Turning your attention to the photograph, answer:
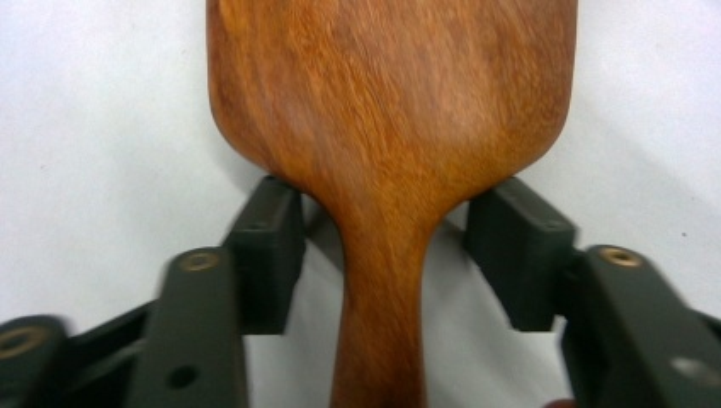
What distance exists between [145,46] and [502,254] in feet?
0.401

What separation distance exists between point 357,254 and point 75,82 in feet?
0.359

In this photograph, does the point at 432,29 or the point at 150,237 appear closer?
the point at 432,29

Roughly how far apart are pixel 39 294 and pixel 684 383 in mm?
142

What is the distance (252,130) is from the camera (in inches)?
2.85

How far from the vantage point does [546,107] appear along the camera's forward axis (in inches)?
2.78

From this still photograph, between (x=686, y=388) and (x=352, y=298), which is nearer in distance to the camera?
(x=686, y=388)

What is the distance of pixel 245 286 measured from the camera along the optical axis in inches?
2.76

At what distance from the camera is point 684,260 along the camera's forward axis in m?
0.107

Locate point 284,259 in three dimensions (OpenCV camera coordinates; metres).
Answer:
(-0.015, 0.011, 0.073)

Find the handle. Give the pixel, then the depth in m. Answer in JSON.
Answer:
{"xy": [380, 281], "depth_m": 0.071}

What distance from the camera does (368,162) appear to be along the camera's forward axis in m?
0.069

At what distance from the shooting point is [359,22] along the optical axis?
0.065 meters

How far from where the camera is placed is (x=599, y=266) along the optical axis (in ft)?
0.203

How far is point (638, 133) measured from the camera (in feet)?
0.371

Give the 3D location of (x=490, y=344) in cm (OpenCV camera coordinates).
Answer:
(3.7, 3.9, 10.2)

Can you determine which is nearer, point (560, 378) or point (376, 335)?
point (376, 335)

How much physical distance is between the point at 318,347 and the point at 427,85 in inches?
2.93
